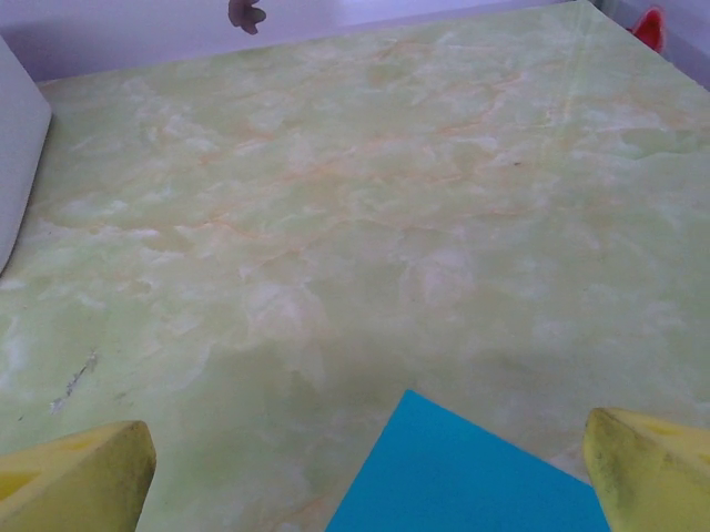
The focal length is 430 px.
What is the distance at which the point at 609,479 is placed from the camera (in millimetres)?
86

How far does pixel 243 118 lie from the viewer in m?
0.298

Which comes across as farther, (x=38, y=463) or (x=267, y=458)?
(x=267, y=458)

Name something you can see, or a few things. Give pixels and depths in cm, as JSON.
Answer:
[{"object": "case", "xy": [17, 166], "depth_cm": 25.1}, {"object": "sheet", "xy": [466, 478], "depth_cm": 14.0}]

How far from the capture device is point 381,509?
0.137 m

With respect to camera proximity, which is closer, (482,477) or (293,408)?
(482,477)

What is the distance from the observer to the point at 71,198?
0.843 ft

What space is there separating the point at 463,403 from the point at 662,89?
26.3 centimetres

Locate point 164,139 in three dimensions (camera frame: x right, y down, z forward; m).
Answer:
(-0.131, -0.086, 0.290)

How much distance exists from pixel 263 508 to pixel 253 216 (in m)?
0.143

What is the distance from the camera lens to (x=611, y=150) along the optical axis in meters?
0.244

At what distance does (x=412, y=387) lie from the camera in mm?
164

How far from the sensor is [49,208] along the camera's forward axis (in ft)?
0.827

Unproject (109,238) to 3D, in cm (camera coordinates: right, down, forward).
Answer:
(-13.4, -1.5, 23.1)

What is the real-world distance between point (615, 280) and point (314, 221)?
0.144 meters

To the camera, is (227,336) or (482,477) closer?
(482,477)

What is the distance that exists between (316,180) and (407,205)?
0.186ft

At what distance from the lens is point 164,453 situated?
6.10 inches
